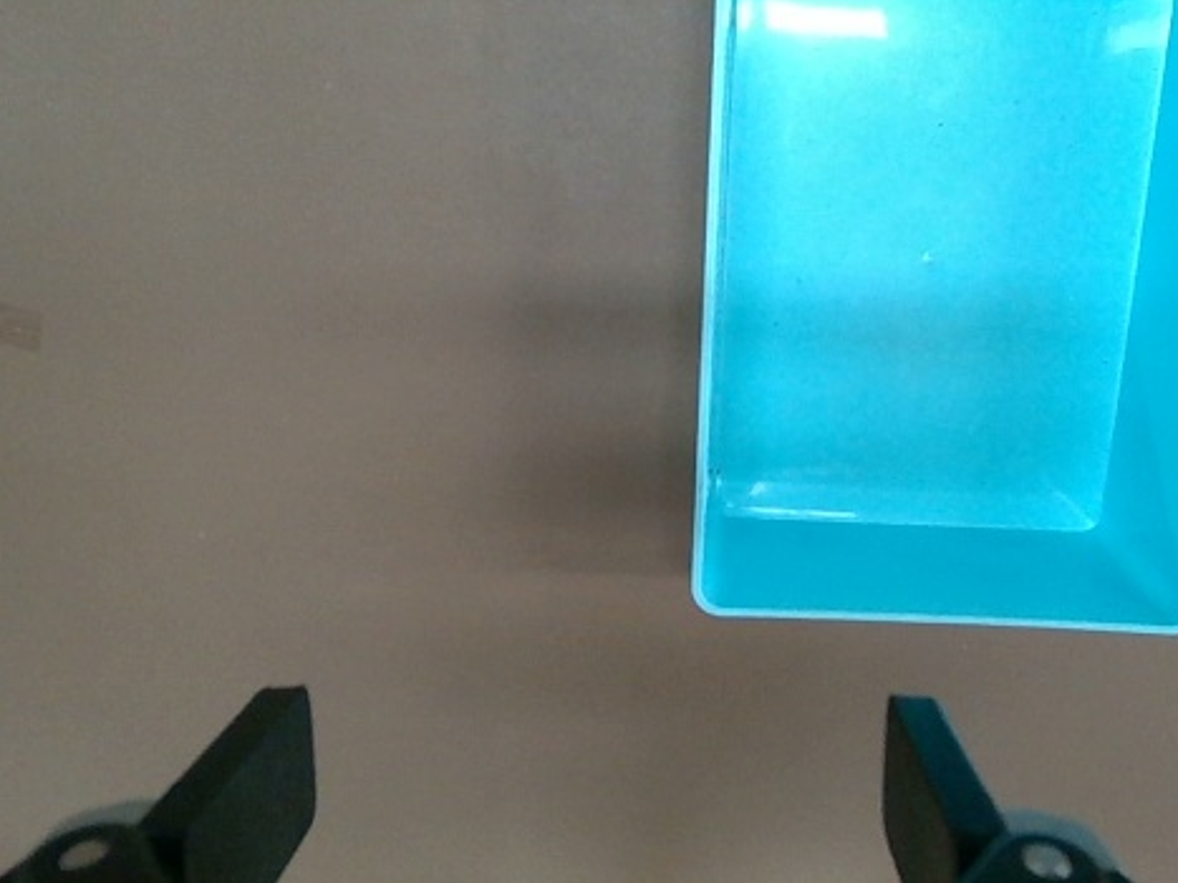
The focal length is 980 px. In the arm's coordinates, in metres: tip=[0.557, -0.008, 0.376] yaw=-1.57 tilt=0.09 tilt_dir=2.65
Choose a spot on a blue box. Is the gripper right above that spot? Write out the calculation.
Blue box: pixel (1000, 114)
Going straight down, the gripper lands at: (674, 340)
Gap right in the picture ≈ 0.170 m
Gap up in the picture ≈ 0.118 m
Picture right, in the arm's axes = (cos(yaw), sin(yaw)) = (cos(-1.57), sin(-1.57)) = (0.001, -1.000)
Picture up, in the arm's axes = (-sin(yaw), cos(yaw)) = (1.000, 0.001)
Move = gap right × picture right + gap up × picture up = 0.170 × (0.001, -1.000) + 0.118 × (1.000, 0.001) = (0.118, -0.170) m
New position = tip + move = (0.557, -0.008) + (0.118, -0.170) = (0.675, -0.178) m
Distance to move = √(0.118² + (-0.170)²) = 0.207 m
Lined up (within 0.02 m)? 0.207 ≥ 0.02, so no
